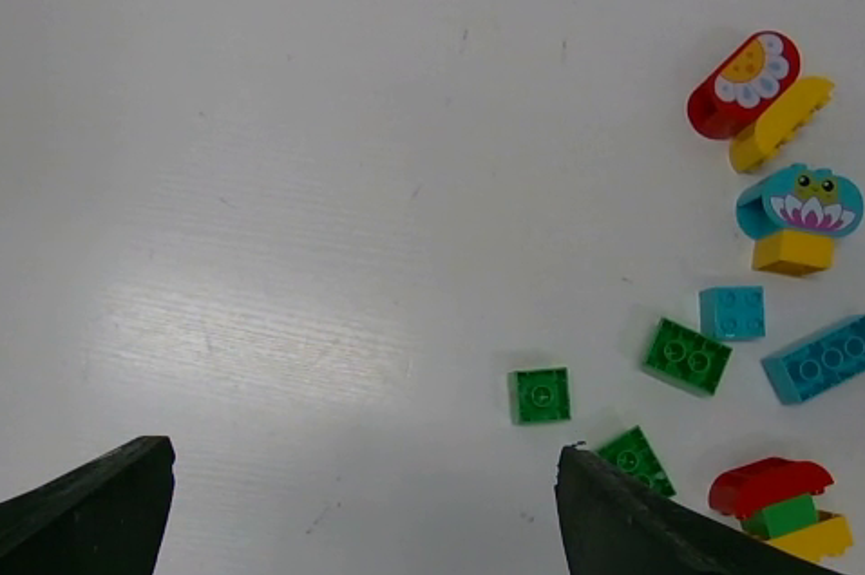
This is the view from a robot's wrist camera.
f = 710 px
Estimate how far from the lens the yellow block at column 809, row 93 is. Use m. 0.424 meters
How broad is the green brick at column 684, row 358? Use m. 0.047 meters
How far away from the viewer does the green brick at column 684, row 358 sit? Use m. 0.426 meters
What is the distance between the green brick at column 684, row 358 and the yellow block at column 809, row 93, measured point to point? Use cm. 17.7 centimeters
